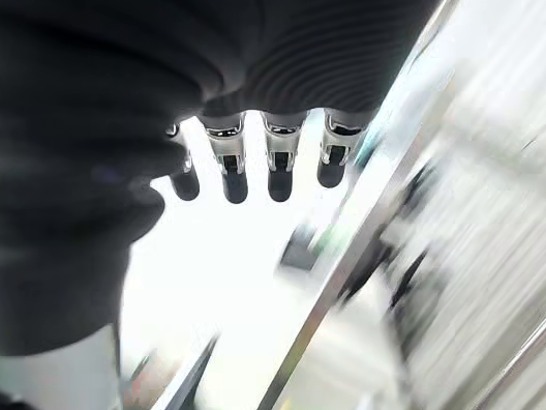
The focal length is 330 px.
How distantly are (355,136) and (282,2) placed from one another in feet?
0.263

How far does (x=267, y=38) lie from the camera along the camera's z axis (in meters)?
0.063

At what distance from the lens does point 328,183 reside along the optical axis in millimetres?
179

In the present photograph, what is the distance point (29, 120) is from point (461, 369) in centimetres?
157.8

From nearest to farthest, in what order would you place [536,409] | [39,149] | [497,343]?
[39,149] < [536,409] < [497,343]

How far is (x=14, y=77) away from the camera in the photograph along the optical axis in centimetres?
4.3

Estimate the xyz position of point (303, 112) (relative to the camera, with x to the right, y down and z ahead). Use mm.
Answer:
(8, -24, 87)

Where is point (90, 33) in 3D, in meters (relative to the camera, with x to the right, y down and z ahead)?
(-0.024, -0.023, 0.045)

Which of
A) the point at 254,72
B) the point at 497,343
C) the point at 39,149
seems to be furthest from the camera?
the point at 497,343

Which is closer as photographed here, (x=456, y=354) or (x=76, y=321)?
(x=76, y=321)

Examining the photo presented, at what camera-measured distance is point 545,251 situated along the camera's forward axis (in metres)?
1.221

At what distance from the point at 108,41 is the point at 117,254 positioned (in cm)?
3.5

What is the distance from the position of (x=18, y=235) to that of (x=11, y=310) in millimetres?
14

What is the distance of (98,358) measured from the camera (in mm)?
65

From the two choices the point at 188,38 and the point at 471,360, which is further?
the point at 471,360

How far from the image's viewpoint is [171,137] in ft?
0.223

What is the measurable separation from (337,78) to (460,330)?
160.3 centimetres

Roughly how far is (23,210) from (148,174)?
0.020 meters

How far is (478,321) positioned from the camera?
1325 mm

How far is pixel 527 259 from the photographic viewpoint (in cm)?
127.0

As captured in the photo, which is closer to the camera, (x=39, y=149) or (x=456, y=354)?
(x=39, y=149)

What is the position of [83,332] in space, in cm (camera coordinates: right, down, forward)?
(-3.6, 2.4, 6.1)

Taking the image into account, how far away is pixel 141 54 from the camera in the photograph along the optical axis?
4.9cm
